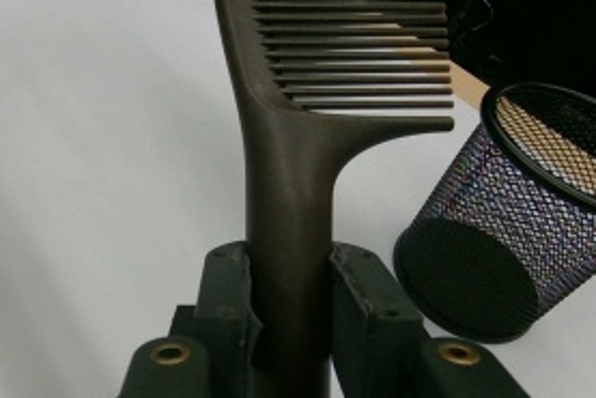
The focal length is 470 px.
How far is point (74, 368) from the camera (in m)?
0.19
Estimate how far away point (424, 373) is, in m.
0.06
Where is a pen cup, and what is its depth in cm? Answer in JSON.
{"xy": [495, 272], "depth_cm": 20.6}
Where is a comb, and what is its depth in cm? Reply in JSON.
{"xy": [336, 61], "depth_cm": 8.3}
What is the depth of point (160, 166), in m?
0.27
